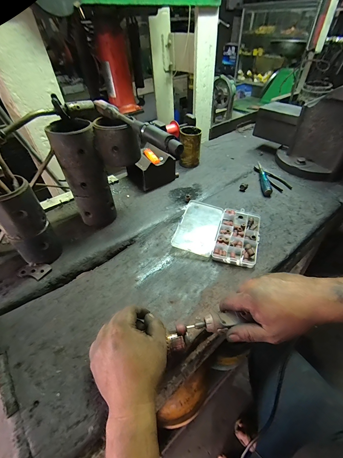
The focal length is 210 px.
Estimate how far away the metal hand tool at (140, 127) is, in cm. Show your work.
Opposite edges: (93, 101), (182, 152)
Actual size across the line of sight ≈ 19.6 cm
Apparent size = √((182 - 93)² + (152 - 101)²) = 103 px
Distance from the camera = focal length × actual size / apparent size = 210 × 19.6 / 103 = 40.0 cm
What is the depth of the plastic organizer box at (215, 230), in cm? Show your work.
Opposite edges: (177, 225), (259, 243)
Actual size across the line of sight ≈ 21.3 cm
Apparent size = √((259 - 177)² + (243 - 225)²) = 84 px
Distance from the camera = focal length × actual size / apparent size = 210 × 21.3 / 84 = 53.2 cm
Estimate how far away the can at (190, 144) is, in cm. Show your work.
Opposite edges: (190, 125), (190, 168)
Actual size across the line of sight ≈ 15.2 cm
Apparent size = 168 - 125 = 43 px
Distance from the camera = focal length × actual size / apparent size = 210 × 15.2 / 43 = 74.2 cm
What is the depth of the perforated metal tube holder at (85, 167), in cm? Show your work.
Opposite edges: (61, 119), (97, 227)
Actual size across the line of sight ≈ 26.9 cm
Apparent size = √((97 - 61)² + (227 - 119)²) = 114 px
Distance from the camera = focal length × actual size / apparent size = 210 × 26.9 / 114 = 49.6 cm
